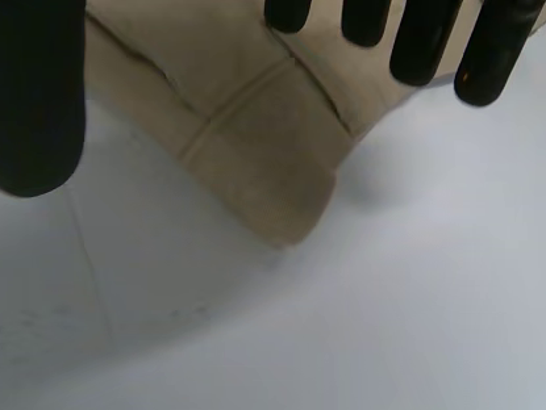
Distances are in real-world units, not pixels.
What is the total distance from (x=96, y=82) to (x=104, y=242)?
5.2cm

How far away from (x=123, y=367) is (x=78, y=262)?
0.087ft

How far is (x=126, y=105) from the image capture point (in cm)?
15.5

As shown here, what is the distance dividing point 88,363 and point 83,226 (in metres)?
0.033

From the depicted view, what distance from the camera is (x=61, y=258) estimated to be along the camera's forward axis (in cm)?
12.3

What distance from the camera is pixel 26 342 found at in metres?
0.111

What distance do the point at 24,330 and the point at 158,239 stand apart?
3.9cm

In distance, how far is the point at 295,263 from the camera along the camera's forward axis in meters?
0.164

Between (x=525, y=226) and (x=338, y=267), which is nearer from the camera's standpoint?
(x=338, y=267)

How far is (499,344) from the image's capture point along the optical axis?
0.666 feet

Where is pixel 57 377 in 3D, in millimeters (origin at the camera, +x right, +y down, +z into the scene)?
(-44, 35, 111)

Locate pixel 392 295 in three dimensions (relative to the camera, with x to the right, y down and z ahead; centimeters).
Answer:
(4.2, 3.1, 18.1)

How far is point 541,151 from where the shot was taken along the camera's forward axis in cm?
32.6

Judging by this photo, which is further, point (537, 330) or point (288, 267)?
point (537, 330)

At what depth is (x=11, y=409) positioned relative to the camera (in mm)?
105

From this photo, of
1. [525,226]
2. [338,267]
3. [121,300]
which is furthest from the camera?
[525,226]

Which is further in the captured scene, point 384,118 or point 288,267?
point 384,118

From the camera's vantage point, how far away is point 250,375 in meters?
0.137

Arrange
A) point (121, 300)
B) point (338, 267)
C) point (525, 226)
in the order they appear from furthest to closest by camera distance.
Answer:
point (525, 226), point (338, 267), point (121, 300)

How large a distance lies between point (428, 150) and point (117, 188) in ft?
0.508

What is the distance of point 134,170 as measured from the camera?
14.5cm

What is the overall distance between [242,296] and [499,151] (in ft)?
0.667

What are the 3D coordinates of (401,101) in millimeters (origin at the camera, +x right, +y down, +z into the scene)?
(63, -50, 247)
